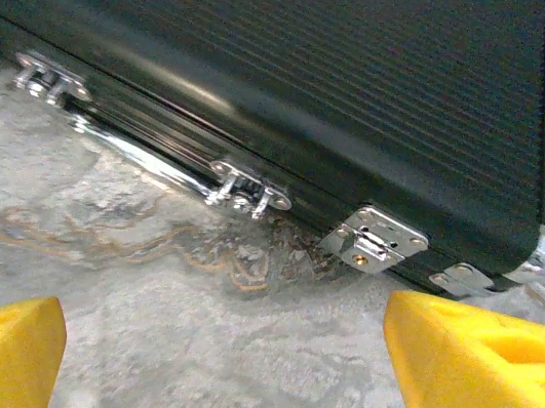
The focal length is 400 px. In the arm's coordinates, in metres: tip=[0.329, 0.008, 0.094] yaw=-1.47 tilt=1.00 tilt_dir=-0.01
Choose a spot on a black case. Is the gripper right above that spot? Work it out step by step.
Black case: at (357, 56)
Where the gripper would land: (193, 351)
Offset right in the picture ≈ 0.059 m
Offset up in the picture ≈ 0.102 m
Picture right, in the arm's axes = (cos(yaw), sin(yaw)) = (cos(-1.47), sin(-1.47)) = (0.101, -0.995)
Picture up, in the arm's axes = (-sin(yaw), cos(yaw)) = (0.995, 0.101)
Move = offset right × picture right + offset up × picture up = 0.059 × (0.101, -0.995) + 0.102 × (0.995, 0.101) = (0.107, -0.048) m
Target = tip + move = (0.329, 0.008) + (0.107, -0.048) = (0.436, -0.040) m
Length of the move = √(0.107² + (-0.048)²) = 0.117 m
Lined up (within 0.02 m)? 0.117 ≥ 0.02, so no
